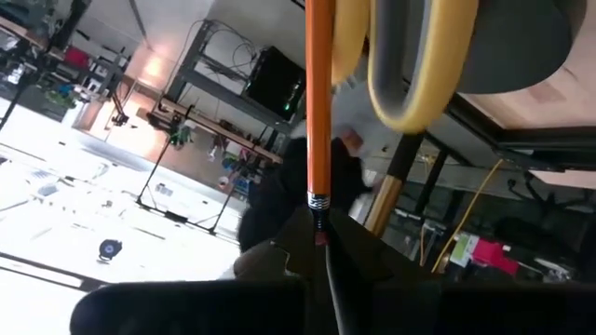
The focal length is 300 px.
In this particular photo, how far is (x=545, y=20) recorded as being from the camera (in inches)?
7.35

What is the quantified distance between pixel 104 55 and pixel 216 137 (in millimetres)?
1720

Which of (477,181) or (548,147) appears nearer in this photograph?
(548,147)

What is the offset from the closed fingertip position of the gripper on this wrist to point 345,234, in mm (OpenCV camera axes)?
(2, -2, -28)

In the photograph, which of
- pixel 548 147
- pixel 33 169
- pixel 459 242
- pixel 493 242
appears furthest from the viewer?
pixel 33 169

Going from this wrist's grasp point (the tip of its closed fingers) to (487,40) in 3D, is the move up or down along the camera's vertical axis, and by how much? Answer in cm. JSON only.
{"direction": "up", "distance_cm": 11.6}

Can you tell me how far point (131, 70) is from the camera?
3.412 metres

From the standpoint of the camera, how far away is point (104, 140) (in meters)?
3.422

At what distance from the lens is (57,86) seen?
3.307 meters

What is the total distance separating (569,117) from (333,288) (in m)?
0.352

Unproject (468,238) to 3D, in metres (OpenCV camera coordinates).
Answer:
(1.204, 0.487, 2.135)

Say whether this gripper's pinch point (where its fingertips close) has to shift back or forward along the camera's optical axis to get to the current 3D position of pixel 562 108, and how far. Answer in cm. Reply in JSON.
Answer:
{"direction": "forward", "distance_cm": 18.6}

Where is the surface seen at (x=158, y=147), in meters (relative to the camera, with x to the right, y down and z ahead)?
(-1.620, -0.264, 3.445)

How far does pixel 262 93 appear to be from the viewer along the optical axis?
2713mm

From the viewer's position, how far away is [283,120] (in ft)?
9.067

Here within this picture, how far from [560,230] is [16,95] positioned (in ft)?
17.221

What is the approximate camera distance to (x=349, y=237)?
0.261 ft

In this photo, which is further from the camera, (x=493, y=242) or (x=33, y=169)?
(x=33, y=169)

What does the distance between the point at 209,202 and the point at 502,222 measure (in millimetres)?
3104

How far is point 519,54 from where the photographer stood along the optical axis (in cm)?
22.0

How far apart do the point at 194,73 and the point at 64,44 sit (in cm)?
136.6

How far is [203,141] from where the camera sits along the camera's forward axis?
3257mm

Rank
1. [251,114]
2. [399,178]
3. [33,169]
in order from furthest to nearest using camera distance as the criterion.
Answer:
[33,169] → [251,114] → [399,178]

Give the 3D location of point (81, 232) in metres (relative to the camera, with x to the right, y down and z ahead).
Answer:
(-2.265, 0.640, 3.092)

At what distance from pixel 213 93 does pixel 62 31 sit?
5.372ft

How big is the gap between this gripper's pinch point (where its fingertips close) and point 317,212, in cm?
1.4

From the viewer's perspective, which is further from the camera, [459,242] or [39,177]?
[39,177]
